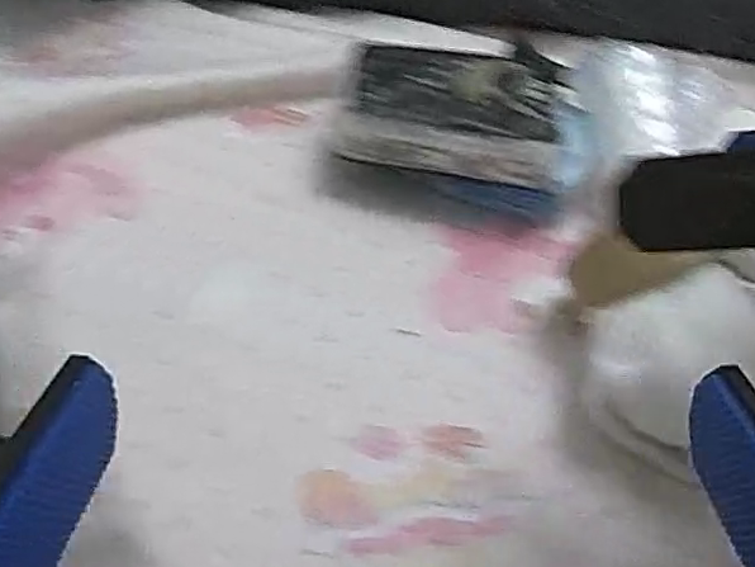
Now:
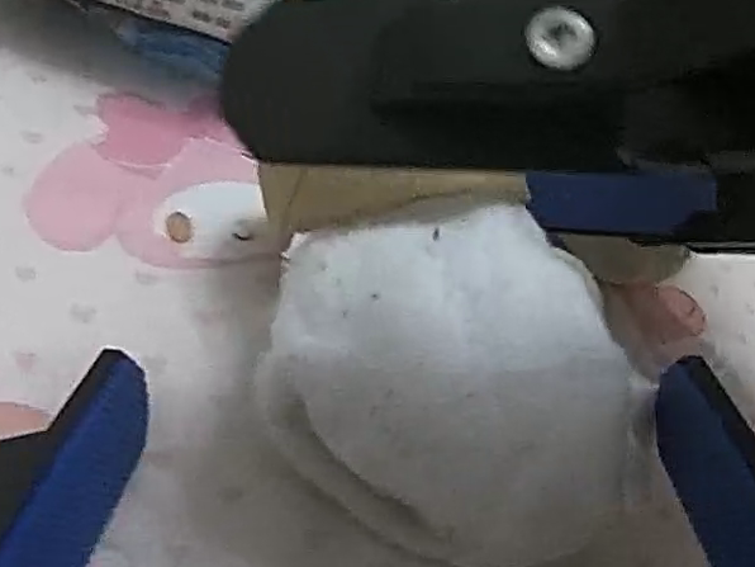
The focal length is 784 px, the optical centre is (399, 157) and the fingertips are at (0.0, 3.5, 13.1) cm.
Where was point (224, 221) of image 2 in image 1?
[549, 302]
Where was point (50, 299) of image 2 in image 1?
[457, 363]
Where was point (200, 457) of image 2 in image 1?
[566, 441]
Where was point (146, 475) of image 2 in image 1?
[538, 455]
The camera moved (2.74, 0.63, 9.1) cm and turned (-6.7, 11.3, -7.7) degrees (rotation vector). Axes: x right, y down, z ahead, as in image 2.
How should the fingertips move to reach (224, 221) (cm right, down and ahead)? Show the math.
Same point in image 1: (549, 302)
Lens distortion: small
Without the rotation = (549, 302) rotated by (6.7, -11.3, 7.7) degrees = (378, 215)
Parallax in x = 378 - 224 = 154 px
Pixels from centre = 378 - 399 = -21 px
Depth = (focal length * move right - pixels from centre * move ahead) / parallax = (784 * 2.74 - (-21) * 9.1) / 154 = (2148.16 - (-191.1)) / 154 = 2339.26 / 154 = 15.2 cm
Right of the camera = (x - centre x) * depth / focal length = (224 - 399) * 15.2 / 784 = -3.4 cm
Down from the camera = (y - centre y) * depth / focal length = (221 - 157) * 15.2 / 784 = 1.2 cm
From the fingertips = (right, down, depth) - fingertips = (-3.4, 1.2, 15.2) - (0.0, 3.5, 13.1) = (-3.4, -2.3, 2.1) cm
If I closed now, would that point be between the fingertips? no
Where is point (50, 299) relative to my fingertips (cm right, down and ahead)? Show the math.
Same point in image 1: (457, 363)
Lens distortion: too large to triangulate
Depth by eye: about 12.3 cm
Right of the camera: about -6.0 cm
Down from the camera: about 2.4 cm
From the fingertips = (right, down, depth) - fingertips = (-6.0, 2.4, 12.3) - (0.0, 3.5, 13.1) = (-6.0, -1.1, -0.8) cm
If I closed now, would that point be between the fingertips? no
